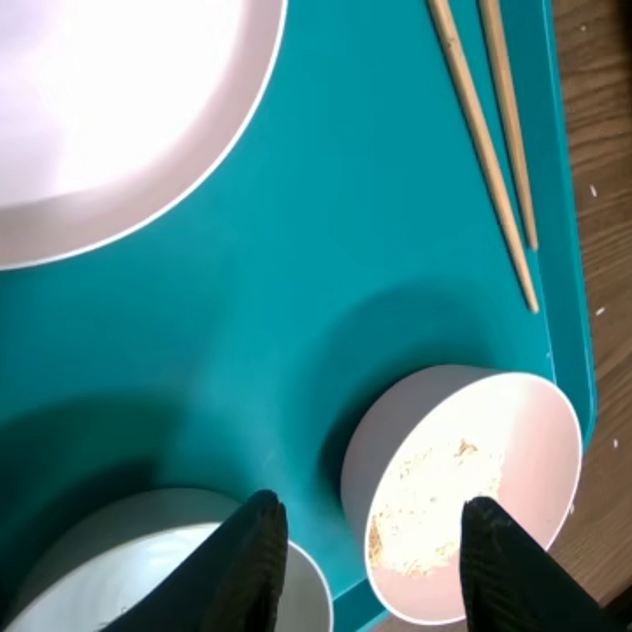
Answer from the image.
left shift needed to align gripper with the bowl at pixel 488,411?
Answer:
nope
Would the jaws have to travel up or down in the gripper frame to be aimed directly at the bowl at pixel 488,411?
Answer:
down
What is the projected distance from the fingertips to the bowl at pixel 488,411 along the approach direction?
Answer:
approximately 0.160 metres
